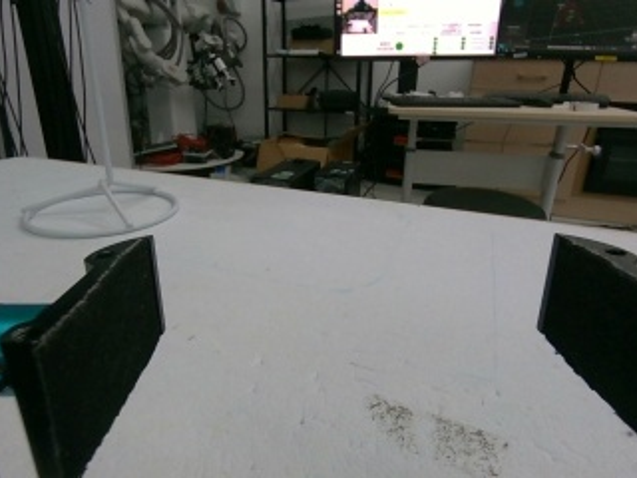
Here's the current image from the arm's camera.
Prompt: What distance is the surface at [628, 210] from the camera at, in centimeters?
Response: Roughly 231.0cm

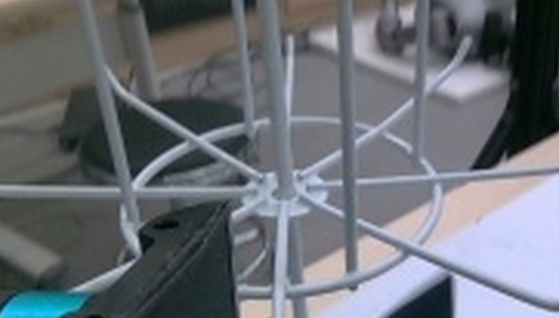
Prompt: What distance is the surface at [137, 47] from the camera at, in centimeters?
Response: Roughly 196.1cm

